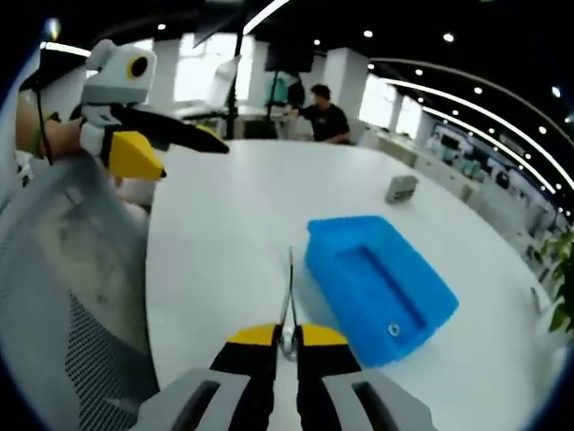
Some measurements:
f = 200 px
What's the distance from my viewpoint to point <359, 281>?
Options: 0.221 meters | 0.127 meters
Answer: 0.221 meters
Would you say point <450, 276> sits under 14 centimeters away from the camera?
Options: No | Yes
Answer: No
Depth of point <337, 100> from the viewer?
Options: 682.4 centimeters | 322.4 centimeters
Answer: 322.4 centimeters
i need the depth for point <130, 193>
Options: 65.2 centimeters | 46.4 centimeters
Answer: 65.2 centimeters
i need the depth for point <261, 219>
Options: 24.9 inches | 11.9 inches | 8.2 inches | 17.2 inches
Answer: 11.9 inches
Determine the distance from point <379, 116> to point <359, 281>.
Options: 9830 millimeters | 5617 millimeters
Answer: 5617 millimeters
